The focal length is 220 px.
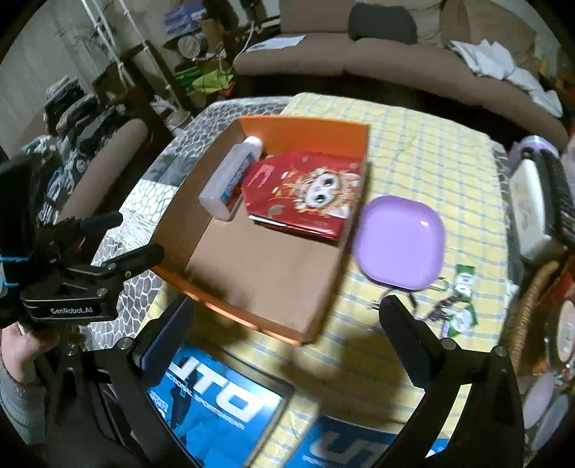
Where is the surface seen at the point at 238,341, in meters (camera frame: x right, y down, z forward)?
(-0.067, 0.147, 0.284)

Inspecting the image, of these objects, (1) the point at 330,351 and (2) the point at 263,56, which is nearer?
(1) the point at 330,351

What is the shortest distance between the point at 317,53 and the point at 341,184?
865 millimetres

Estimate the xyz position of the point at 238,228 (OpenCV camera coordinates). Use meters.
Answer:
(-0.078, -0.015, 0.364)

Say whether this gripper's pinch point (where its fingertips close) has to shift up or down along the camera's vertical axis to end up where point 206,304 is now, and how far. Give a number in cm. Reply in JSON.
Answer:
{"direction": "down", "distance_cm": 3.8}

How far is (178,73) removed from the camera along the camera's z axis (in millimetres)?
1185

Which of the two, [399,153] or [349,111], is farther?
[349,111]

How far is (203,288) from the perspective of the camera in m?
0.33

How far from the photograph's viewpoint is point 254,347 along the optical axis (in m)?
0.28

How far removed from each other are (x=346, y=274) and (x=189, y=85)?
165.0 centimetres

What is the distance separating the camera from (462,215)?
0.922ft

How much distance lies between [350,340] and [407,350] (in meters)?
0.20

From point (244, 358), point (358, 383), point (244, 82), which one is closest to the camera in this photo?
point (358, 383)

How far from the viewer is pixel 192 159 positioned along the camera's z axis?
50.6 cm

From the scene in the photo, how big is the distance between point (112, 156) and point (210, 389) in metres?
1.05

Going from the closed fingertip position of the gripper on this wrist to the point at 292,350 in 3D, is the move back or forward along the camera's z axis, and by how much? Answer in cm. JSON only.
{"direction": "forward", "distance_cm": 13.5}

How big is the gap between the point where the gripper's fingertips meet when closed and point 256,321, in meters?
0.13

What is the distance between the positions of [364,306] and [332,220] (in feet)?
0.41

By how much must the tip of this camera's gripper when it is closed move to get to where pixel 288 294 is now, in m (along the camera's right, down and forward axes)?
(0.003, 0.042, 0.169)

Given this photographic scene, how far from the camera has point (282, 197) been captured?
0.33 meters

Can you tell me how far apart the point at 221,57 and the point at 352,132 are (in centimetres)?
123.1

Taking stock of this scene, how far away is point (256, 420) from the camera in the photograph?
17.9 centimetres

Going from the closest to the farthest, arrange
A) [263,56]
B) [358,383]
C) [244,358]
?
[358,383], [244,358], [263,56]

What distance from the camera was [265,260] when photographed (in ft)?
1.08

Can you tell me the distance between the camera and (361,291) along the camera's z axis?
11.01 inches

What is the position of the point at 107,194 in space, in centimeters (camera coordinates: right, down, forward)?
(-80.9, -19.6, 75.3)

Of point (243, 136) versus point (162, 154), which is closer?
point (243, 136)
